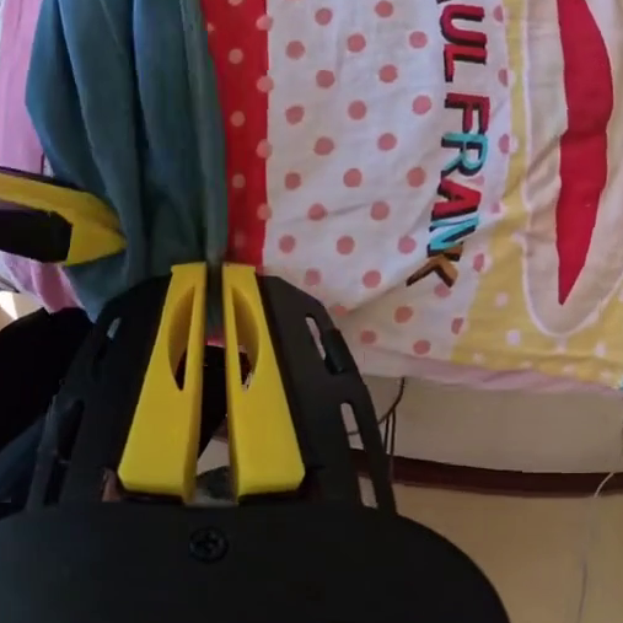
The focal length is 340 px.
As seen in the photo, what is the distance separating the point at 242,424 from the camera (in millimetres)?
71

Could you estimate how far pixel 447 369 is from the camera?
15.8cm

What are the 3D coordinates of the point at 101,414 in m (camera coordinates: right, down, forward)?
(-0.043, 0.023, 0.062)

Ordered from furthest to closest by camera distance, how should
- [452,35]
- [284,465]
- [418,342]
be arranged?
[418,342] → [452,35] → [284,465]

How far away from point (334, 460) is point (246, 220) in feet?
0.332

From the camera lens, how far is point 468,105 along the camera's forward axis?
0.366 ft

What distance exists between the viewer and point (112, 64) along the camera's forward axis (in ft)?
0.326

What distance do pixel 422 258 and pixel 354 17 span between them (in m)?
0.096

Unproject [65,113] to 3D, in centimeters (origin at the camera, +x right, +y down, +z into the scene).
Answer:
(-10.4, -8.9, 10.9)

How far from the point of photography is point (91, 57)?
0.311 feet

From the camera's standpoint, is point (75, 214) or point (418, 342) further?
point (418, 342)

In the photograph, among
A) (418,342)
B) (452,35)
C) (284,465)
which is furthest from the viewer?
(418,342)

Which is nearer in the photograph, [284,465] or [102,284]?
[284,465]

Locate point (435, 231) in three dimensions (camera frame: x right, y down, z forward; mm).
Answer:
(49, -29, 131)

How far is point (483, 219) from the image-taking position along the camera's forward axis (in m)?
0.126

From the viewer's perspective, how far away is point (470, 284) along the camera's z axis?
0.138 meters

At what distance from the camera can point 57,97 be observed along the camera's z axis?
10.4 cm

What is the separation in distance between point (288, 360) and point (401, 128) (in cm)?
9.4

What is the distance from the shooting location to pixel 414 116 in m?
0.115

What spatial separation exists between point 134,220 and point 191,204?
2.5 centimetres

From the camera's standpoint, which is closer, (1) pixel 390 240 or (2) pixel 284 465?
(2) pixel 284 465

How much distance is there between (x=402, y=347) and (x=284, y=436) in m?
0.096

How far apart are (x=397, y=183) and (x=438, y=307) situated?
0.174ft
